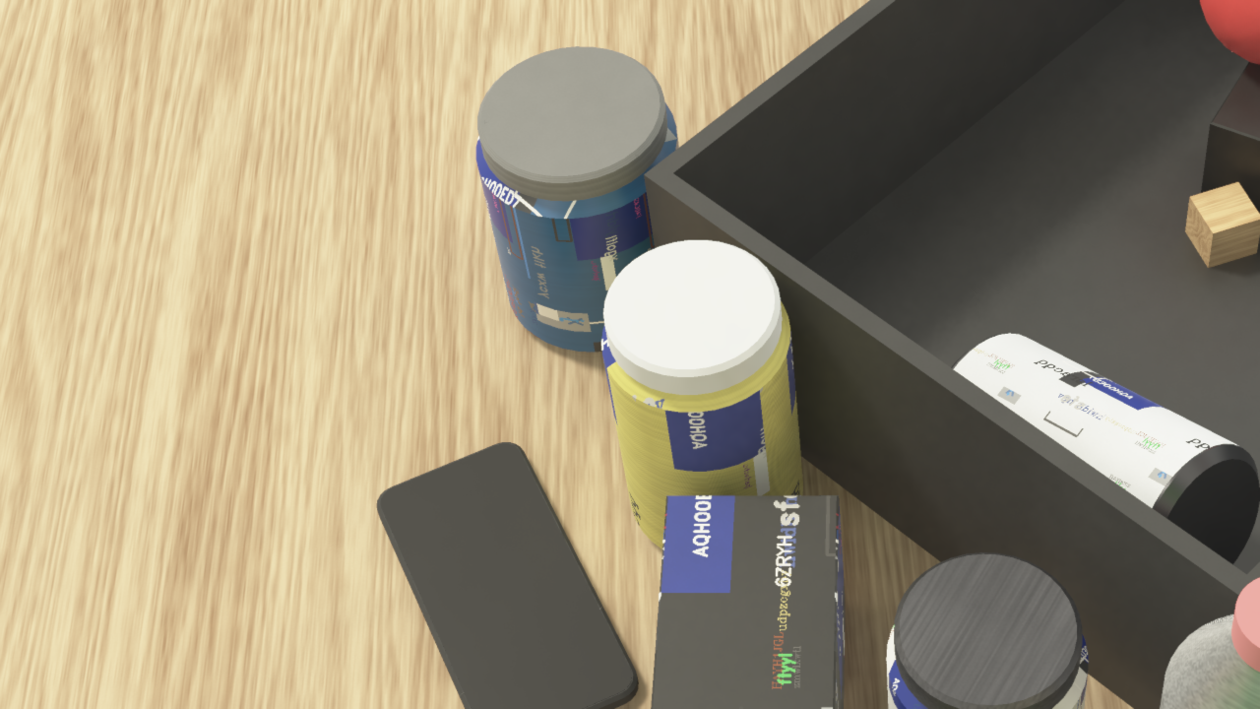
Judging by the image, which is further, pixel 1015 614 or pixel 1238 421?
pixel 1238 421

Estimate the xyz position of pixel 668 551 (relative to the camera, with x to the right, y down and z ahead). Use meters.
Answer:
(0.015, 0.075, 0.859)

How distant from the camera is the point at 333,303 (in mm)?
1056

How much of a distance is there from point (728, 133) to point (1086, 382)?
0.582ft

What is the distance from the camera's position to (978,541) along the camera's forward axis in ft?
2.935

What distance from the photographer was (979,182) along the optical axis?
1.055 m

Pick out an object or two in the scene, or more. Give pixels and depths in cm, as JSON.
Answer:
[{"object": "phone", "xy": [504, 587], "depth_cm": 93.8}]

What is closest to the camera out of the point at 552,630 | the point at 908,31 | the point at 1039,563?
the point at 1039,563

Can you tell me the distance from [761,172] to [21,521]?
35.8 cm

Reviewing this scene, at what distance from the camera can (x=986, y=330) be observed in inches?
39.41

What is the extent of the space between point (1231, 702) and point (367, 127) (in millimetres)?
561

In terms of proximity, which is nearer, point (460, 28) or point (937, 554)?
point (937, 554)

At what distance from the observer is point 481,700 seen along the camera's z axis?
90.6 centimetres

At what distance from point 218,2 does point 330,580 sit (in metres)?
0.377

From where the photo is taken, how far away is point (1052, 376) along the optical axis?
89.1 centimetres

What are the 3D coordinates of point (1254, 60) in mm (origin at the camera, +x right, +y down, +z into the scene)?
(273, -128, 993)

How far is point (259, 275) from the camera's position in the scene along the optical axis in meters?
1.072

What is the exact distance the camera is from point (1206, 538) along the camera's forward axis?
33.60 inches
